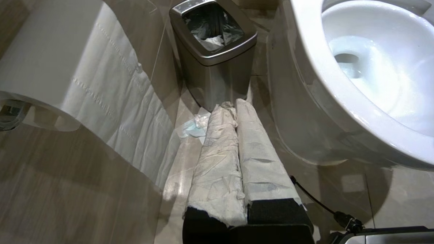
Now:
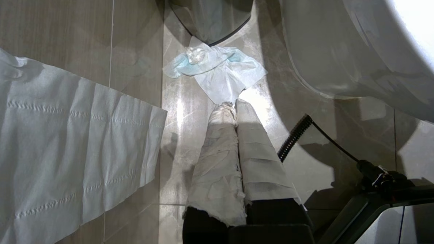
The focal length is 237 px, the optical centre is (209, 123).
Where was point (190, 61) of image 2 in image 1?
[197, 125]
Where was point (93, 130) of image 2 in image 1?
[146, 116]
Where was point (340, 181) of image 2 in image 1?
[324, 238]
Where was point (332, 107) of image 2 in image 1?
[313, 171]
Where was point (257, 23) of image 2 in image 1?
[252, 103]
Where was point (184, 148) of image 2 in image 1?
[183, 197]
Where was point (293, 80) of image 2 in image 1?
[279, 147]
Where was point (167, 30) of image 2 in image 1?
[182, 102]
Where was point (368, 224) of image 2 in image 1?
out of view
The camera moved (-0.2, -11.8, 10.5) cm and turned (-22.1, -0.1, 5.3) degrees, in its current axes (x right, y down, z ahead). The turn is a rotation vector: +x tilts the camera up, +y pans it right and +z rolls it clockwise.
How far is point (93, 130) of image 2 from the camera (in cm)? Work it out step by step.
In image 1: (146, 116)
Lens distortion: small
With the camera's turn undone = (146, 116) rotated by (22.1, 0.1, -5.3) degrees = (136, 25)
Shift in y = 25 − 130 = -105 px
Pixels from centre = 25 − 123 = -98 px
Depth = (focal length × move down − pixels from centre × move ahead) ÷ shift = (237 × (-11.8) − (-98) × 10.5) ÷ (-105) = (-2796.6 − (-1029)) ÷ (-105) = -1767.6 ÷ (-105) = 16.8 cm
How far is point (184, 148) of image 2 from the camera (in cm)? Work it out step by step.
In image 1: (183, 197)
Lens distortion: small
With the camera's turn undone = (183, 197) rotated by (22.1, 0.1, -5.3) degrees = (187, 105)
Shift in y = 105 − 148 = -43 px
Pixels from centre = 105 − 123 = -18 px
Depth = (focal length × move down − pixels from centre × move ahead) ÷ shift = (237 × (-11.8) − (-18) × 10.5) ÷ (-43) = (-2796.6 − (-189)) ÷ (-43) = -2607.6 ÷ (-43) = 60.6 cm
